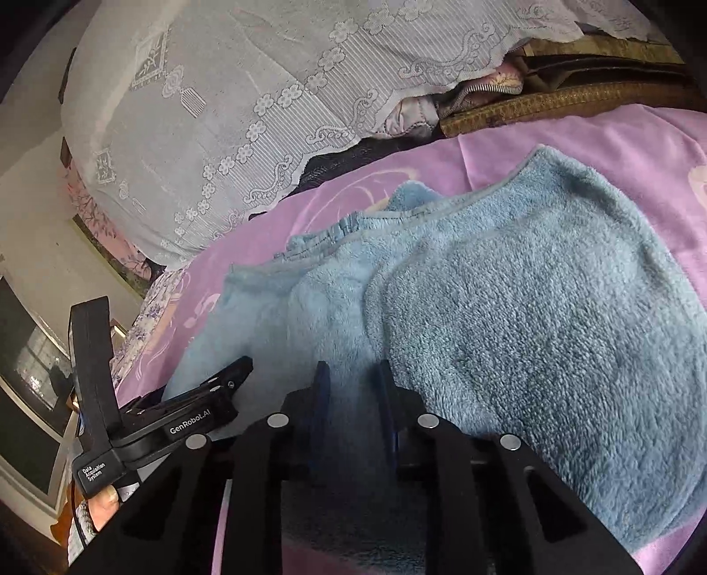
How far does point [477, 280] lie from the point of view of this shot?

I'd estimate 0.109 metres.

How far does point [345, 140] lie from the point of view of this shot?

I'd estimate 0.440 metres.

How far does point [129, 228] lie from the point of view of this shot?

I'd estimate 0.753 metres.

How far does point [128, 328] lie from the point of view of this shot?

I'd estimate 1.250 metres.

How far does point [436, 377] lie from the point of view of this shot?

I'd estimate 0.098 metres.

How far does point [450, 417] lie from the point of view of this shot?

I'd estimate 0.085 metres.

